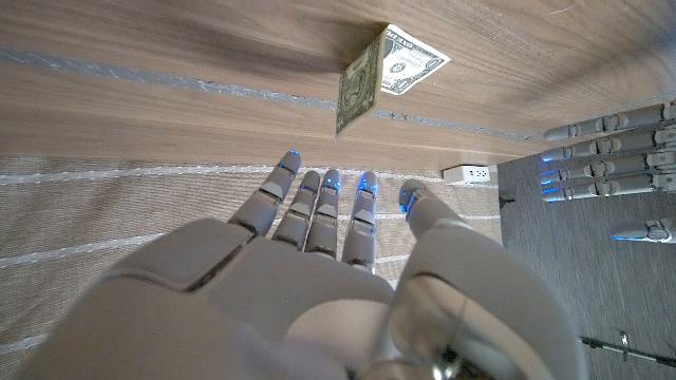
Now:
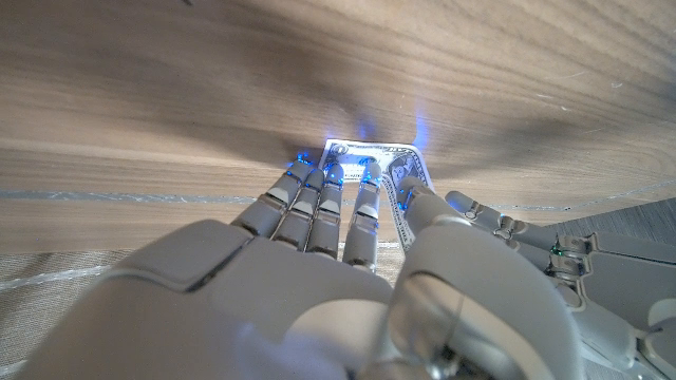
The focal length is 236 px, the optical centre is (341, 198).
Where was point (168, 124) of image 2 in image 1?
out of view
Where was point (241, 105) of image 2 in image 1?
out of view
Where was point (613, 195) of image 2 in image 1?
[568, 118]
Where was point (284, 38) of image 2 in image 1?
out of view
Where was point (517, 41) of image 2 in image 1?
out of view
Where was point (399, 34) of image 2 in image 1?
out of view
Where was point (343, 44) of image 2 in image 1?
out of view
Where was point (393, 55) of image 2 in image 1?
out of view
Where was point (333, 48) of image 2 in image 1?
out of view
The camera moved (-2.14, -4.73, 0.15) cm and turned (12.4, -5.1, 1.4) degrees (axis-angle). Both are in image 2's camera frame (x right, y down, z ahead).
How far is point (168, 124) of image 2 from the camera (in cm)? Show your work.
Match in image 1: out of view, so can't triangulate
Depth: about 13.3 cm
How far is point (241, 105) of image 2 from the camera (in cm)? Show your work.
Match in image 1: out of view, so can't triangulate
Depth: about 12.6 cm
